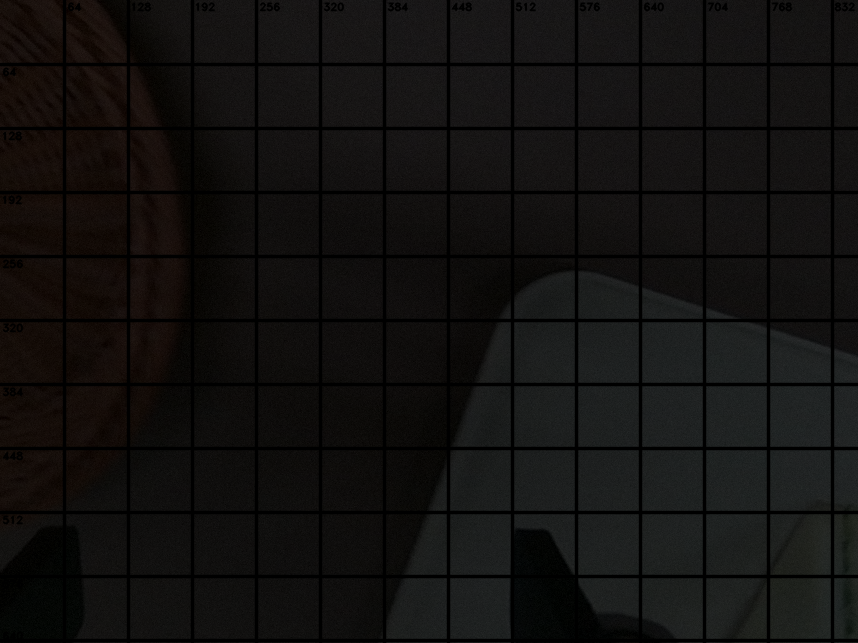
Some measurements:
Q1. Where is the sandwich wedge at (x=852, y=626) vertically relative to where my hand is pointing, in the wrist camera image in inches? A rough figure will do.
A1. down: 4 inches

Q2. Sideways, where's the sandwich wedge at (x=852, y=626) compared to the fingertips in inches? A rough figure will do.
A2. right: 8 inches

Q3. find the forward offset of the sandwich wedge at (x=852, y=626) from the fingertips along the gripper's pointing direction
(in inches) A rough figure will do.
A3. about 5 inches

